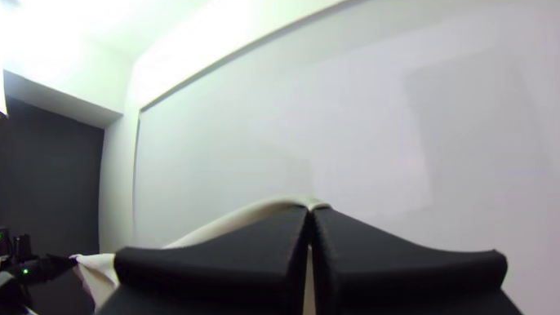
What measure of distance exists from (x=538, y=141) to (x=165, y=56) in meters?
1.508

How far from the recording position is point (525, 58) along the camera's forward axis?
414 millimetres

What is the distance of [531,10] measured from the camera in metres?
0.400

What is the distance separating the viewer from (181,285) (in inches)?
1.58

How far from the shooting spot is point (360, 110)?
0.640 m

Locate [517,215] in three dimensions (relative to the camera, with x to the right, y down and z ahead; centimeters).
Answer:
(45.9, 12.6, 39.7)

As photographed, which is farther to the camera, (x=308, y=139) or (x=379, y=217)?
(x=308, y=139)

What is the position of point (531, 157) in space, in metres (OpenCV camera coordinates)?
(0.499, 0.011, 0.395)

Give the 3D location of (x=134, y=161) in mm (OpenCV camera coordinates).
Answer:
(-719, 33, 1249)

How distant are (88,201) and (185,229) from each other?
3.496 ft

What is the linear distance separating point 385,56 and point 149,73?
1225 mm

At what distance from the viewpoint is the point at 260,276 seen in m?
0.040

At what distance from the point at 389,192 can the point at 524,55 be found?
1.493 feet

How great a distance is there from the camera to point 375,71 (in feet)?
2.076

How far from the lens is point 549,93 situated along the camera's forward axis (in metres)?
0.376

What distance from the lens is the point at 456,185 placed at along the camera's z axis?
19.06 inches

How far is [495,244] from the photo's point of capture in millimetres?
413

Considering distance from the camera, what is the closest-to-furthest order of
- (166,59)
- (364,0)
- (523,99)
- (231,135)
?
(523,99) → (364,0) → (231,135) → (166,59)

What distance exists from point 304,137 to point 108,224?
130.1 centimetres

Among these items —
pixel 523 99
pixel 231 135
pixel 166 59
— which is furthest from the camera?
pixel 166 59

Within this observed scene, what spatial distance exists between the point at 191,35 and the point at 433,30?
103.3 centimetres

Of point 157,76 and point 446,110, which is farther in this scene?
point 157,76

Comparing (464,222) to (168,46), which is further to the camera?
(168,46)
